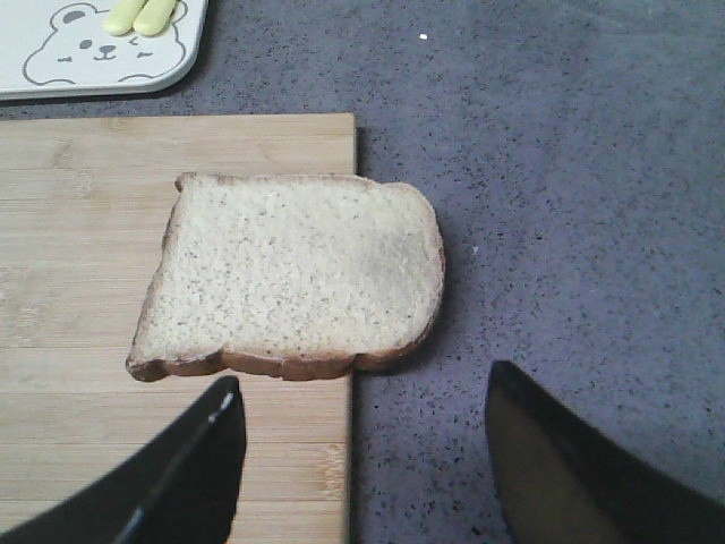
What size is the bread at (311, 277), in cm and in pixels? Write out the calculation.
Actual span ≈ 13.7 cm
Edges: (153, 277), (443, 277)
Apparent span = 443 - 153 = 290 px
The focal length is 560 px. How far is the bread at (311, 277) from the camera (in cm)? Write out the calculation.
Depth = focal length × actual span / apparent span = 560 × 13.7 / 290 = 26.5 cm
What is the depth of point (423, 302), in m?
0.253
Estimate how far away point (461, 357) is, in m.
0.273
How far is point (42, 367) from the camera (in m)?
0.263
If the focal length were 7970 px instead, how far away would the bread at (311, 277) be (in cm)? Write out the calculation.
Depth = focal length × actual span / apparent span = 7970 × 13.7 / 290 = 376.5 cm
